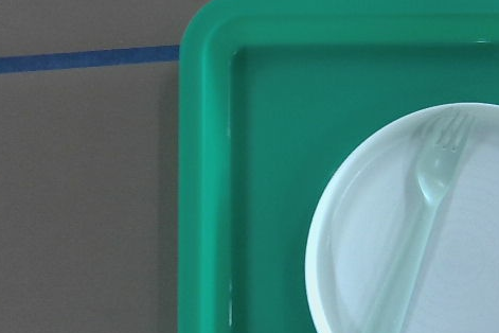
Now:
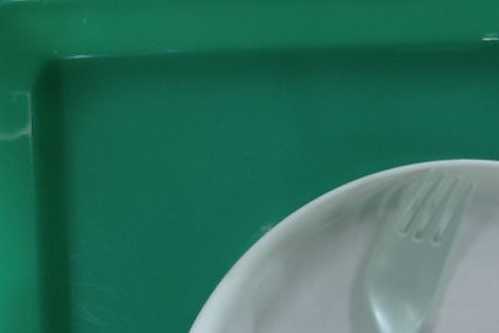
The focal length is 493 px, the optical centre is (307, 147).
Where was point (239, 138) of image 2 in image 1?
[344, 93]
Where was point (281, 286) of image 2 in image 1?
[369, 172]
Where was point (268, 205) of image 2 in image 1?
[359, 131]
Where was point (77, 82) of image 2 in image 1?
[255, 59]
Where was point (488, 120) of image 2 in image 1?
[483, 87]
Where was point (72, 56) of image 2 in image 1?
[253, 44]
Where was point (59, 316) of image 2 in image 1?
[242, 189]
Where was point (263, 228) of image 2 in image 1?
[356, 144]
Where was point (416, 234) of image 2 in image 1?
[443, 146]
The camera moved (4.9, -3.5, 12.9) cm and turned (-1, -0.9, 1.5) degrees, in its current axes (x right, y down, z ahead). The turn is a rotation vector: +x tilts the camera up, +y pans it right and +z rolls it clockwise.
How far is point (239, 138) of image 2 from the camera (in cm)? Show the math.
In image 1: (344, 93)
Lens distortion: small
Corrected for the turn = (344, 93) rotated by (1, 0.9, -1.5) degrees = (350, 83)
Parallax in x = 350 − 239 = 111 px
Pixels from centre = 350 − 307 = 43 px
Depth = (focal length × move right − pixels from centre × move ahead) ÷ parallax = (493 × 4.9 − 43 × 12.9) ÷ 111 = (2415.7 − 554.7) ÷ 111 = 1861 ÷ 111 = 16.8 cm
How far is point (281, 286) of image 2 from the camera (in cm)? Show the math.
In image 1: (369, 172)
Lens distortion: small
Corrected for the turn = (369, 172) rotated by (1, 0.9, -1.5) degrees = (377, 162)
Parallax in y = 162 − 286 = -124 px
Pixels from centre = 162 − 147 = 15 px
Depth = (focal length × move down − pixels from centre × move ahead) ÷ parallax = (493 × (-3.5) − 15 × 12.9) ÷ (-124) = (-1725.5 − 193.5) ÷ (-124) = -1919 ÷ (-124) = 15.5 cm
